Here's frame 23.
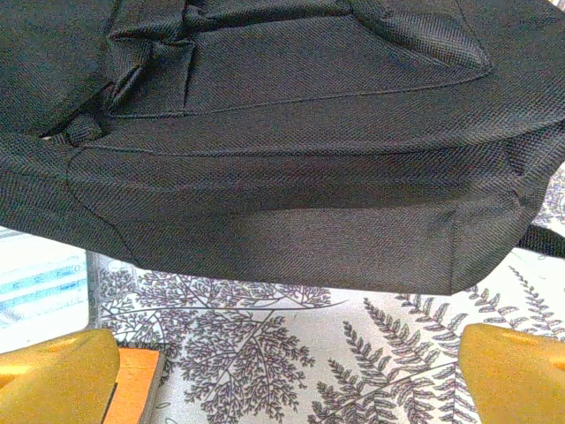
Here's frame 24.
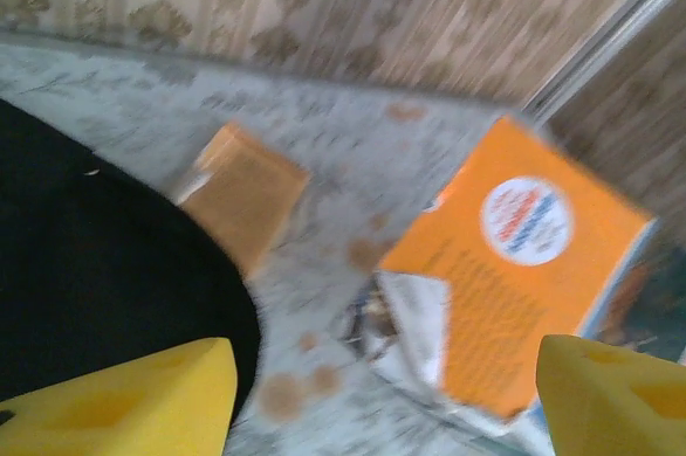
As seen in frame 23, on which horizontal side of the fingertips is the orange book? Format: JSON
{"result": "left"}
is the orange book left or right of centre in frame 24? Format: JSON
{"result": "right"}
